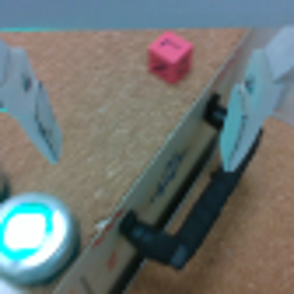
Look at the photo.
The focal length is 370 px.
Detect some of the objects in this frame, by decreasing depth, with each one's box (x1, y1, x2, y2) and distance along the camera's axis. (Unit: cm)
1. red cube: [147, 32, 192, 84], 38.0 cm
2. round silver button light: [0, 192, 77, 284], 27.8 cm

